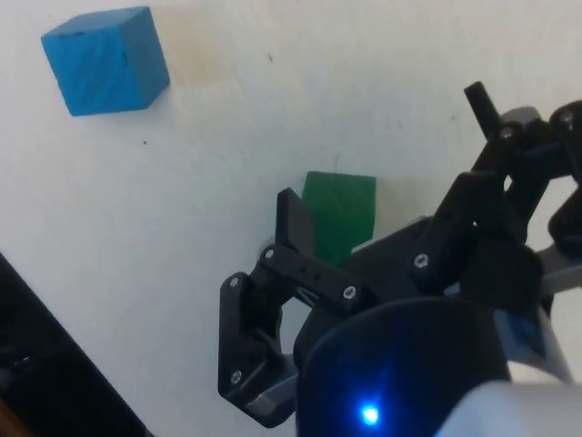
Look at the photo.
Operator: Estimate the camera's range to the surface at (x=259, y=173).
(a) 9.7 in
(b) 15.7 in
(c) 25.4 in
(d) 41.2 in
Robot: (b) 15.7 in
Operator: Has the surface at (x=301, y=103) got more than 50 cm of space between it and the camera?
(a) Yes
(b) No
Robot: (b) No
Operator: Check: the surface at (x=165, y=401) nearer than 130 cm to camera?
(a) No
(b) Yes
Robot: (b) Yes
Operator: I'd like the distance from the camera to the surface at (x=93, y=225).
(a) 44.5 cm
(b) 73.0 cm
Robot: (a) 44.5 cm
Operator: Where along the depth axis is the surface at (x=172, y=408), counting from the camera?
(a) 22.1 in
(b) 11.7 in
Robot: (a) 22.1 in
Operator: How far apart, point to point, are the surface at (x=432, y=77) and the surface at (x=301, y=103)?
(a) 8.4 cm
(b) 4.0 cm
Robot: (a) 8.4 cm
